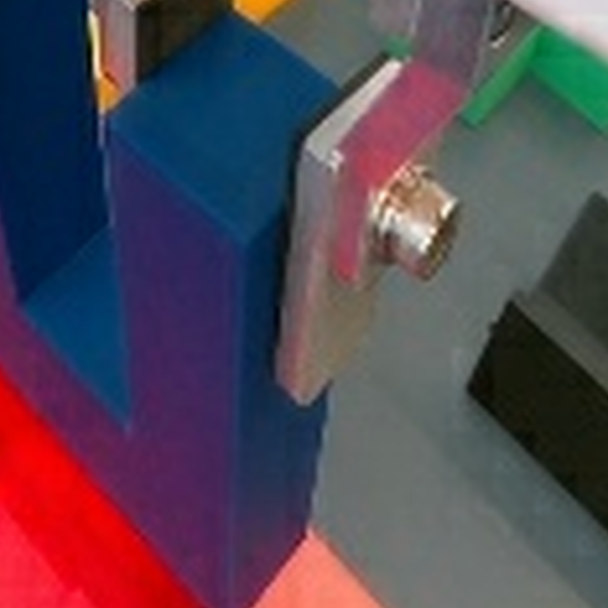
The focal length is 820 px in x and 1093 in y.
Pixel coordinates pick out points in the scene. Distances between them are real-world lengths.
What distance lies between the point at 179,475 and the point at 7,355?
0.236 feet

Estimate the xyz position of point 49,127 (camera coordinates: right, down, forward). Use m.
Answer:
(-0.056, -0.029, 0.176)

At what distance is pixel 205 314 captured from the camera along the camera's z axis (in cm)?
13.3

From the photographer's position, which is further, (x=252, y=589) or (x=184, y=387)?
(x=252, y=589)

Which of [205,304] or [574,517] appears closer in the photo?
[205,304]

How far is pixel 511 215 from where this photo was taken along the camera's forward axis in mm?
429

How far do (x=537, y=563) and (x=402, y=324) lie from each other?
9.8 cm

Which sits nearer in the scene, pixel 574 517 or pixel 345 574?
pixel 345 574

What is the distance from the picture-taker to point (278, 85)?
13.6 cm

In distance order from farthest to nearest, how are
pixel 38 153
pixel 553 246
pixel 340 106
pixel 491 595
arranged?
pixel 553 246
pixel 491 595
pixel 38 153
pixel 340 106

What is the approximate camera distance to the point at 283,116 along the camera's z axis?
132 millimetres

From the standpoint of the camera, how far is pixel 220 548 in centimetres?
16.9

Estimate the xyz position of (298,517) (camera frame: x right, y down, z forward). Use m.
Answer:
(-0.001, 0.038, 0.191)

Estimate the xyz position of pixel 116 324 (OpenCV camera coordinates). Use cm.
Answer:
(-4.5, 0.4, 19.2)

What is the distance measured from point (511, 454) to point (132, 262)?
0.25 metres

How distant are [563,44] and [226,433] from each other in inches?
14.72

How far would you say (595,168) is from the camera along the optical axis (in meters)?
0.46

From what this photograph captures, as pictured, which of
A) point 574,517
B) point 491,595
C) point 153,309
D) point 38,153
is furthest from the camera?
point 574,517

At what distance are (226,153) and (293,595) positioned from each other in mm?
151

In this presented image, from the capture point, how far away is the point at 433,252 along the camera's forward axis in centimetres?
11.7

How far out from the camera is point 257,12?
1.509 ft

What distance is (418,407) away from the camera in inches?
14.24

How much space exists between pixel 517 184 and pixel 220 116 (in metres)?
0.33
